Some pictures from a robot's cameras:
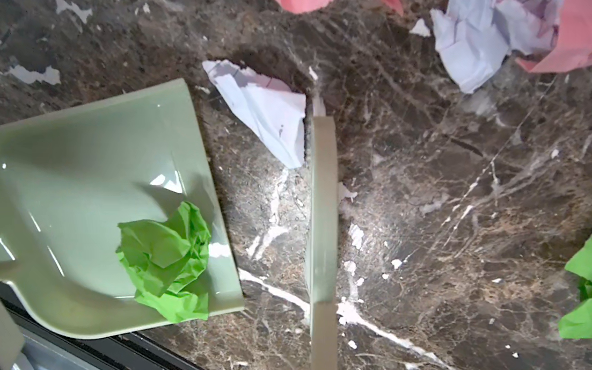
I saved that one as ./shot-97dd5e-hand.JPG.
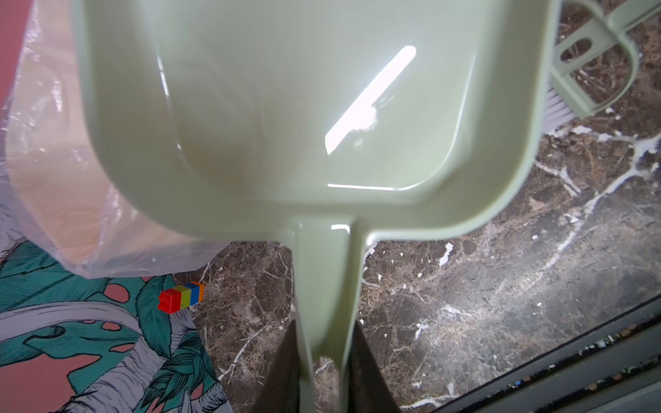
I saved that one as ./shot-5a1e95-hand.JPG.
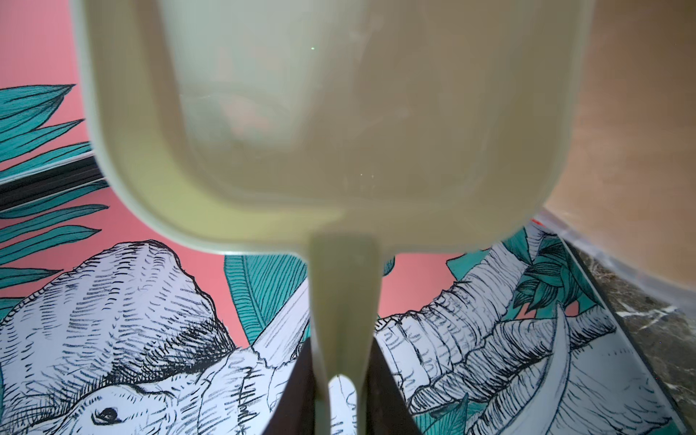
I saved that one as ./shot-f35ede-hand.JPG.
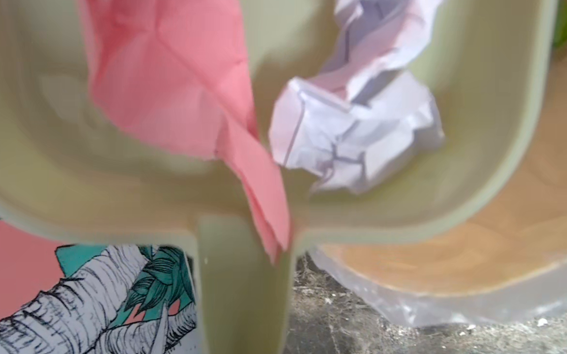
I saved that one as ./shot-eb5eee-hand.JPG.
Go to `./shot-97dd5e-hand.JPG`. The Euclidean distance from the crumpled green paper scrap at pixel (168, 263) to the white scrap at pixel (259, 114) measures 90 mm.
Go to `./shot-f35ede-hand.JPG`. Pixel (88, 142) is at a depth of 445 mm.
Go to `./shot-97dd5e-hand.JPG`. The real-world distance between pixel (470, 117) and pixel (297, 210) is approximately 99 mm.
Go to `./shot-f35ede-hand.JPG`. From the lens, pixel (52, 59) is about 331 mm away.
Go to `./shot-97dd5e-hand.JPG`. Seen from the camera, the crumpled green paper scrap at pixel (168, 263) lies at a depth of 199 mm.
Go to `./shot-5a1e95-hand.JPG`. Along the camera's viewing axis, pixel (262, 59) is 66 mm out.
